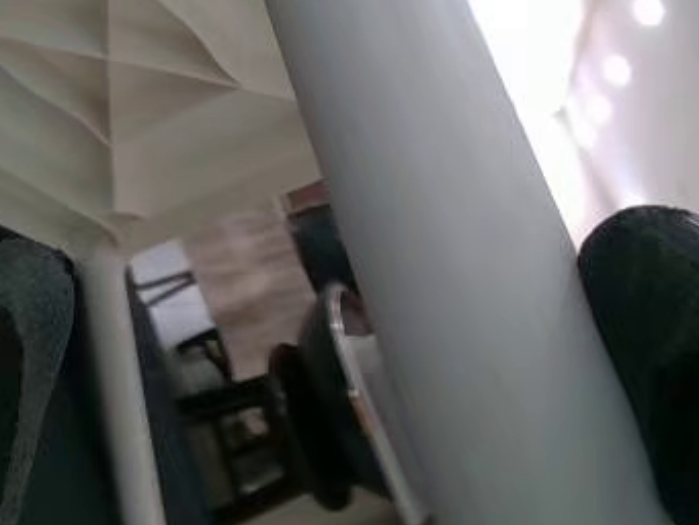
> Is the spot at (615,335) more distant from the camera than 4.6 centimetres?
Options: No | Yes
Yes
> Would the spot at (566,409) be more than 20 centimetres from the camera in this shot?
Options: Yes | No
No
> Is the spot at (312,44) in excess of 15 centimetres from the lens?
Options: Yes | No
No
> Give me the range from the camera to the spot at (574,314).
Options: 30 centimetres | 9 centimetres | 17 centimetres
9 centimetres
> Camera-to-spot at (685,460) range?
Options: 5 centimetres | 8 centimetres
8 centimetres
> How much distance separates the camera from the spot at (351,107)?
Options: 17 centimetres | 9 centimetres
9 centimetres
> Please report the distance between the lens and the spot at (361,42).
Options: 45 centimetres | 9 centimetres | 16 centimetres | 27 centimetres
9 centimetres
